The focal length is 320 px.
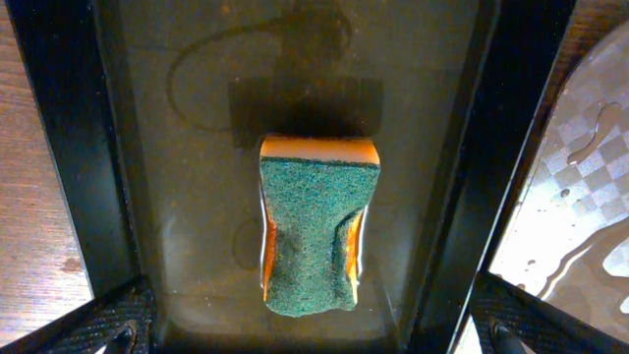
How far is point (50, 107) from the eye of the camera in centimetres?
12.6

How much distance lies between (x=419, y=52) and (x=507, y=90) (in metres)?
0.044

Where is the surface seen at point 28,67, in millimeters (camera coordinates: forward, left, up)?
(114, 104, 40)

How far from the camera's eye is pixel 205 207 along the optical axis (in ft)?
0.600

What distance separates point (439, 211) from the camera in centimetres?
18.7

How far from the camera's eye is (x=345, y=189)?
0.143m

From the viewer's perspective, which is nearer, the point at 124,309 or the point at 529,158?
the point at 124,309

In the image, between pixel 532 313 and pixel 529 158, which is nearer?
pixel 532 313

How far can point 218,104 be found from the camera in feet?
0.521

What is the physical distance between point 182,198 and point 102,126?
2.09 inches

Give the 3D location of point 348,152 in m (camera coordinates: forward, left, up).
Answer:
(0.143, -0.015, 0.011)

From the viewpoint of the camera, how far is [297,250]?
15.6 cm

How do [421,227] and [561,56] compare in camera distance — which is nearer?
[561,56]

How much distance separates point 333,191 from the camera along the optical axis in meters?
0.143

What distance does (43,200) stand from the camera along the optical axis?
7.10 inches

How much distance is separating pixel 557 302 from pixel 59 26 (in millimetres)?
323

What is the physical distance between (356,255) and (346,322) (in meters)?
0.086
